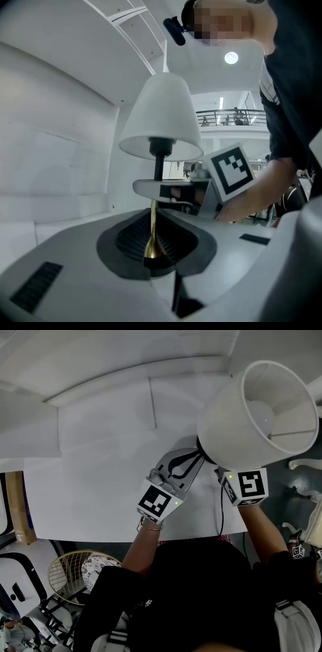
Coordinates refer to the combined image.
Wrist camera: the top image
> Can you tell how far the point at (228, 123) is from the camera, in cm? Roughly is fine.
347 centimetres
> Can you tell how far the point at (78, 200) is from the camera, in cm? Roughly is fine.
24 centimetres
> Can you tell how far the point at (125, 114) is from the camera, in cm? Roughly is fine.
38 centimetres
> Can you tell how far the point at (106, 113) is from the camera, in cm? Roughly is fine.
35 centimetres
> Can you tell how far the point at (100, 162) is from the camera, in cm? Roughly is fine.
34 centimetres
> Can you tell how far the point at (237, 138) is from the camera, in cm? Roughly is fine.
292 centimetres
